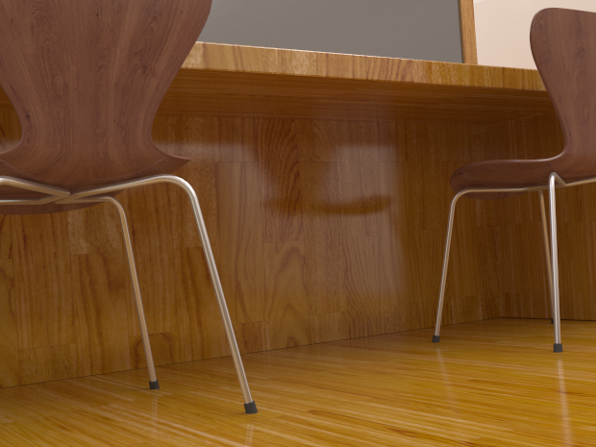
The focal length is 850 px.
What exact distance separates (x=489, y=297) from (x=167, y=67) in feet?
4.84

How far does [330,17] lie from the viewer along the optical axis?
7.39ft

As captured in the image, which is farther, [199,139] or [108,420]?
[199,139]

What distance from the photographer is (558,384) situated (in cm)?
130

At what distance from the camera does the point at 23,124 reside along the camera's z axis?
1132 mm

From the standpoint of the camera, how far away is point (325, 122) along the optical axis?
85.3 inches

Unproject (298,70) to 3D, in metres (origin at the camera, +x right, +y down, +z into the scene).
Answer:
(0.00, -0.28, 1.59)

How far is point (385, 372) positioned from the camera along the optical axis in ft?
5.09

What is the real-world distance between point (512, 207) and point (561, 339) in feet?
2.07

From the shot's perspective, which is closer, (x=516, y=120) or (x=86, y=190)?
(x=86, y=190)

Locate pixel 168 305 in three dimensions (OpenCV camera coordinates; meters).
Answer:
(-0.29, 0.18, 1.91)

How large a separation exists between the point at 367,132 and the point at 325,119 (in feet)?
0.48

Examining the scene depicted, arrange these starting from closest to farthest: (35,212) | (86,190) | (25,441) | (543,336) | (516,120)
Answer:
(25,441), (86,190), (35,212), (543,336), (516,120)

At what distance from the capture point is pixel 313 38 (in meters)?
2.22

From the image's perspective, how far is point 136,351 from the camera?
1857 millimetres

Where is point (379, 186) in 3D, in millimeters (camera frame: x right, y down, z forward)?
(214, -96, 2246)

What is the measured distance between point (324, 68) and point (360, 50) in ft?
2.33

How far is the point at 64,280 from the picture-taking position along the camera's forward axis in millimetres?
1785

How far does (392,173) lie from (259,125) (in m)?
0.42

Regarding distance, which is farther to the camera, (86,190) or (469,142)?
(469,142)

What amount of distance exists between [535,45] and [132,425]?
1.08 metres

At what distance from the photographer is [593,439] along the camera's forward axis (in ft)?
3.09

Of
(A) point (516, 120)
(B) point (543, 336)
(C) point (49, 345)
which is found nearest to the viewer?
(C) point (49, 345)
